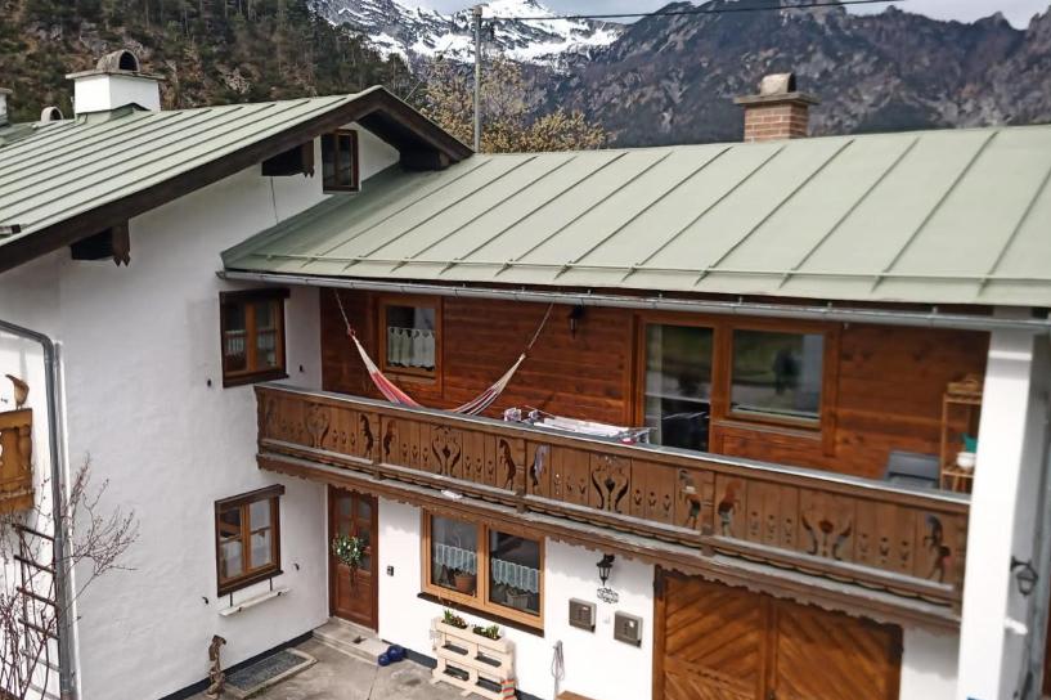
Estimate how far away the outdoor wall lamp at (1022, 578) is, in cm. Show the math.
Edge pixels: (1014, 556), (1028, 595)
Actual size ≈ 39.1 cm
Size in the image = √((1028 − 1014)² + (595 − 556)²) = 41 px
Focal length ≈ 970 px
Depth = focal length × actual size / size in the image = 970 × 39.1 / 41 = 925.0 cm
